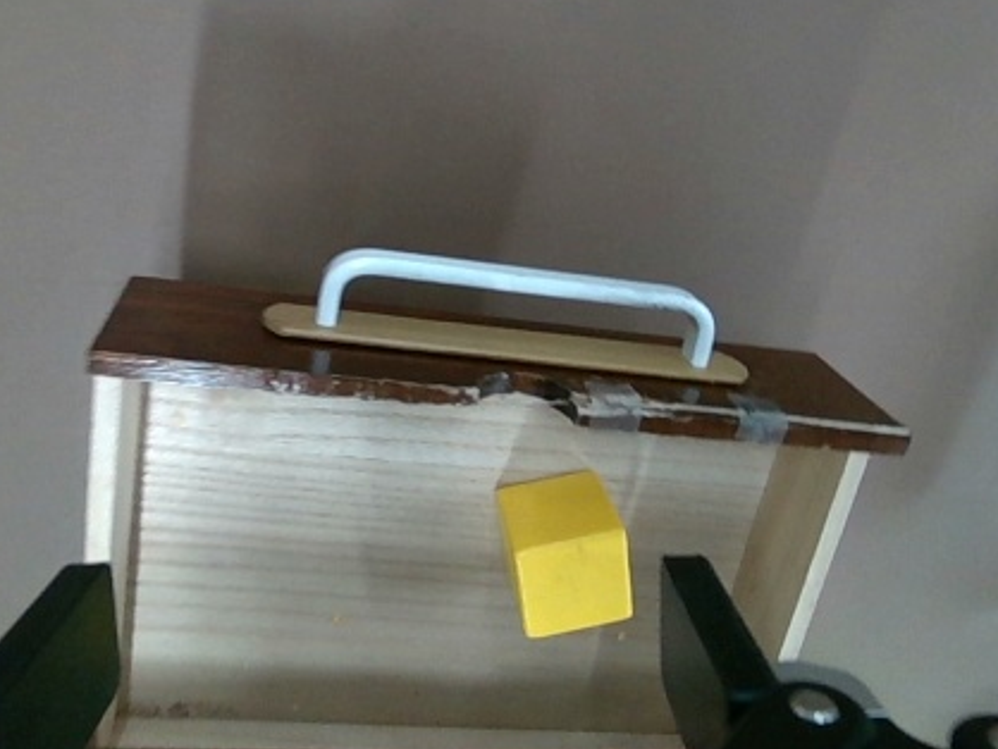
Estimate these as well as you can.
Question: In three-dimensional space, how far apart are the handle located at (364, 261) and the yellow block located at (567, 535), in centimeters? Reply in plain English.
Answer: The yellow block located at (567, 535) lies at a distance from the handle located at (364, 261) of about 14.9 cm.

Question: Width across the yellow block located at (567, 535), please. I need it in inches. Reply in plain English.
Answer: The true width of the yellow block located at (567, 535) is 2.0 in.

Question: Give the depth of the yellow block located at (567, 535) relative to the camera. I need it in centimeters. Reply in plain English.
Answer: In camera coordinates, the yellow block located at (567, 535) has a depth of 39.5 cm.

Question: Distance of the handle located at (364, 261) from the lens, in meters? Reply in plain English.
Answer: From the lens, the handle located at (364, 261) is about 0.359 m away.

